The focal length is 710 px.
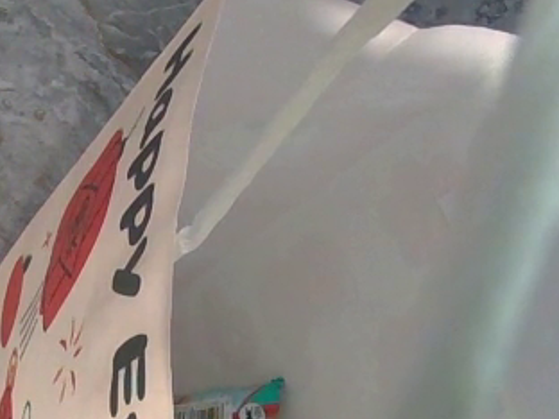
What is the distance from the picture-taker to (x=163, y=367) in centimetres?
11.8

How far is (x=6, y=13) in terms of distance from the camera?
1.449 feet

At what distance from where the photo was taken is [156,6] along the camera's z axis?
525mm

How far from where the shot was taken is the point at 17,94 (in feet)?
1.382

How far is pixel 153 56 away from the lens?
0.500 m

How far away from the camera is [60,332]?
17.5cm

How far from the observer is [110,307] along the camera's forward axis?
0.486ft
